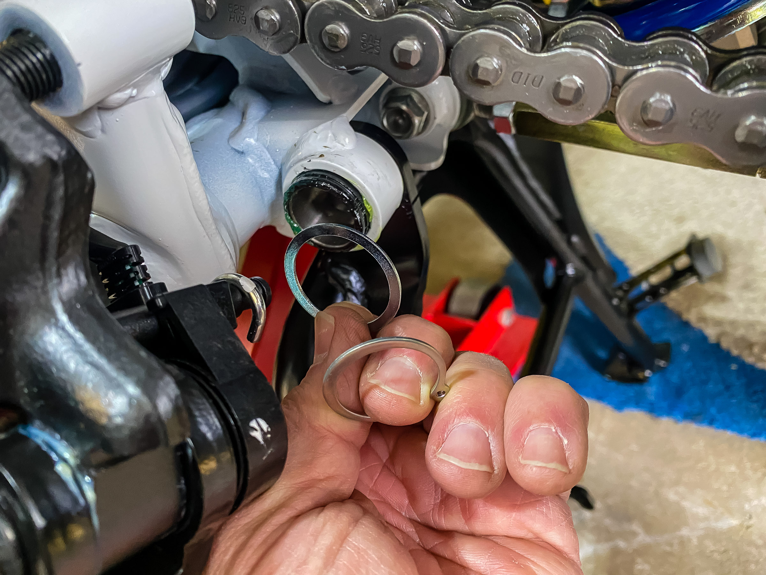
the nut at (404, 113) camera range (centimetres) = 18
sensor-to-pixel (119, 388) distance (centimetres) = 11
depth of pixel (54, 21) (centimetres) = 12
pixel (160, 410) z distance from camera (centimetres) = 11
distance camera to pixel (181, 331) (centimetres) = 12
